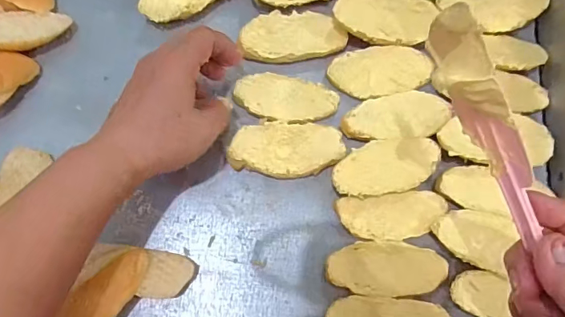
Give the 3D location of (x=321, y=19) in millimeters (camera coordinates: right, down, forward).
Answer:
(34, -123, 411)

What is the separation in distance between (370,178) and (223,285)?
0.145 metres

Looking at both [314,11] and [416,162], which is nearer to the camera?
[416,162]

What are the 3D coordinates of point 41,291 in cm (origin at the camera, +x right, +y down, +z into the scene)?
(-13.6, 7.5, 24.7)

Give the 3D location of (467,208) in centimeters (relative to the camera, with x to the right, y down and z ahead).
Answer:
(14.8, 4.1, 36.7)

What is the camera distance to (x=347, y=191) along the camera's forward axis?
0.355 m

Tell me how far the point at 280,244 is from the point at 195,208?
0.076m

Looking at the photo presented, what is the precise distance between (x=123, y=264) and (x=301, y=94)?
0.198 meters

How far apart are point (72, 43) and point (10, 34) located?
0.049 meters

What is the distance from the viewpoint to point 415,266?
35.1 cm

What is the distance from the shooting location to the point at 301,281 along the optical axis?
1.180ft

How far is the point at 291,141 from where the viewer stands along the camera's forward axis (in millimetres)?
377

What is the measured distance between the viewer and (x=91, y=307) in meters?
0.318

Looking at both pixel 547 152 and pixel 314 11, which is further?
pixel 314 11

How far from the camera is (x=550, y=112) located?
39.4cm

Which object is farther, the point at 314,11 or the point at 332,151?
the point at 314,11

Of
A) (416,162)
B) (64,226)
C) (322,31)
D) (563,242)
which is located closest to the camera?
(563,242)

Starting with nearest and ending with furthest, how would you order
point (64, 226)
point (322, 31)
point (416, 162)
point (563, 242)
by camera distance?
point (563, 242)
point (64, 226)
point (416, 162)
point (322, 31)

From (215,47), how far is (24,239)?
0.182 m

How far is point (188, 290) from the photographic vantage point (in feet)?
1.167

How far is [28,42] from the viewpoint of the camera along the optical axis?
379mm

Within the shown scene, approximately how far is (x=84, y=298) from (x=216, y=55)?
0.666 ft

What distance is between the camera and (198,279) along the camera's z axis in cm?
35.8
